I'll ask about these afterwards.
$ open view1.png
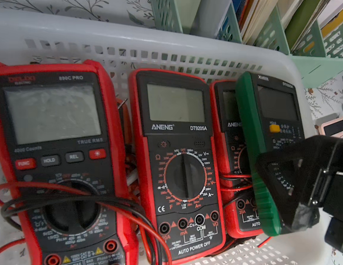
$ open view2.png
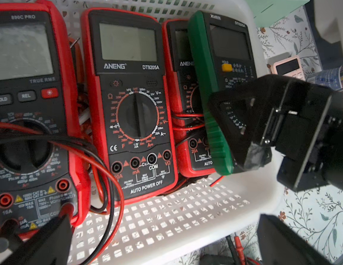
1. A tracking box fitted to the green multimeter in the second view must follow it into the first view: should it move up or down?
down
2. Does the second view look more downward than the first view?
yes
